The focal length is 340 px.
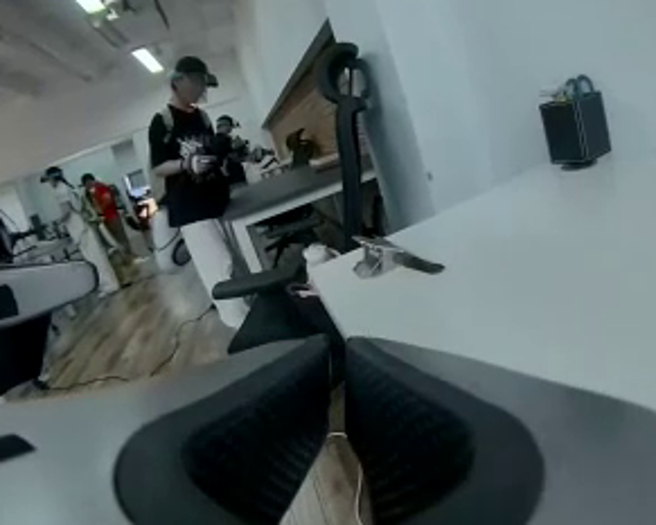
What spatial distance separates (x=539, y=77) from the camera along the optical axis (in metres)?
0.60

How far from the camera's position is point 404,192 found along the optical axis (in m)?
1.10

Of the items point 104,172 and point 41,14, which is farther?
point 104,172

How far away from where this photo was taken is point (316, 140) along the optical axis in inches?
114.48

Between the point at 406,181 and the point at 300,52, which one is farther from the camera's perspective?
the point at 300,52

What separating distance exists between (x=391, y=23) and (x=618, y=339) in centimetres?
88.4

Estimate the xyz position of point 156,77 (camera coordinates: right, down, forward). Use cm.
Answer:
(-259.4, -260.0, 421.4)

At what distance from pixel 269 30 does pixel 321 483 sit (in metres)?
2.97

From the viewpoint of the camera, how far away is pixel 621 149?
1.677 feet

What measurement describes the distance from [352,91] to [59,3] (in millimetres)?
4274

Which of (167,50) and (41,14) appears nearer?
(41,14)

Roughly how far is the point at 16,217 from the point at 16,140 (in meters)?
1.20

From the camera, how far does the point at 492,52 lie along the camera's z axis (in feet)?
2.26

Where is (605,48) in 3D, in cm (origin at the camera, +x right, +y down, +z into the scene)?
(51.7, -35.6, 43.2)

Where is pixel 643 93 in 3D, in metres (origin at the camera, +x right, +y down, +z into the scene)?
(0.559, -0.256, 0.414)

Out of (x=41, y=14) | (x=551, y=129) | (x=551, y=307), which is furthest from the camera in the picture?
(x=41, y=14)

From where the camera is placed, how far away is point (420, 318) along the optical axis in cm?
34.7

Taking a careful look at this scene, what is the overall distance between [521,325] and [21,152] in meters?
6.39

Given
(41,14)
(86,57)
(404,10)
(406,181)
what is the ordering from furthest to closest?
(86,57), (41,14), (406,181), (404,10)

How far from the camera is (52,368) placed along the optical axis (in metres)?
2.37

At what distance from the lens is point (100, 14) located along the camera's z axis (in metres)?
2.52

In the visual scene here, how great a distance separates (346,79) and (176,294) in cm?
294.3

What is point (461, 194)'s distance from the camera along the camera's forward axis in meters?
0.95
